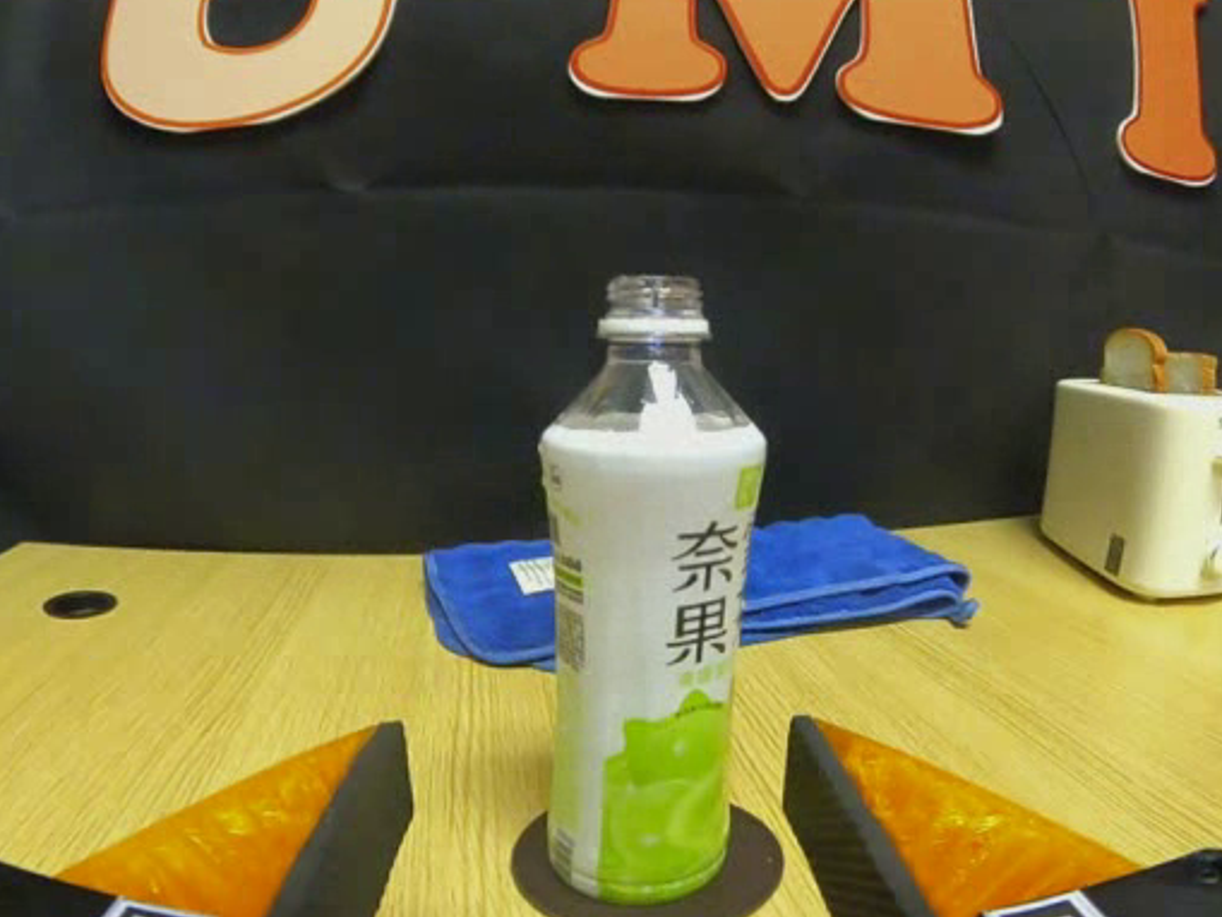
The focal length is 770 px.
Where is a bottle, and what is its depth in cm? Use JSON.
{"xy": [656, 450], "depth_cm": 18.2}
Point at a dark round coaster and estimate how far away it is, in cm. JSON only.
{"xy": [733, 894], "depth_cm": 20.3}
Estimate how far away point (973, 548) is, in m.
0.61
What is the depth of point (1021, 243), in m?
0.62
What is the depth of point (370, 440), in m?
0.59
